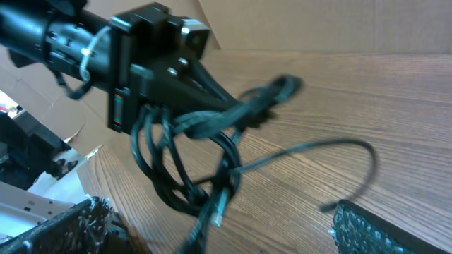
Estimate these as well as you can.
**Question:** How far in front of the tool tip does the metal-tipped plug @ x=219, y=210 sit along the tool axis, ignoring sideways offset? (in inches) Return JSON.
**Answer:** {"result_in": 1.8}

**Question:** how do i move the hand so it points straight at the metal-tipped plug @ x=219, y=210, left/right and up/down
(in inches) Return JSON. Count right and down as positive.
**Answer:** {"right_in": -0.1, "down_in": 1.8}

